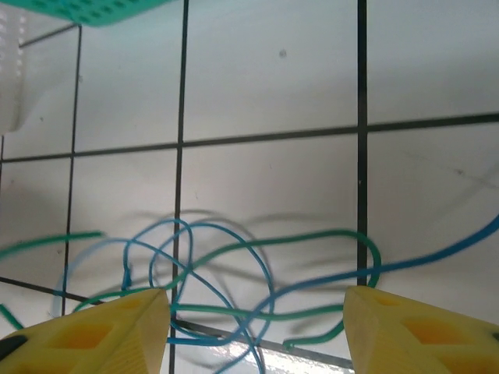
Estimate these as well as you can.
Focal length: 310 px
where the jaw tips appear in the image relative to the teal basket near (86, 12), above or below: below
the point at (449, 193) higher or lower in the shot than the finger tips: higher
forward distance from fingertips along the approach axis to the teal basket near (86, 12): 144 mm
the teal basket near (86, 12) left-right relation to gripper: left
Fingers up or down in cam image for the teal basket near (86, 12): up
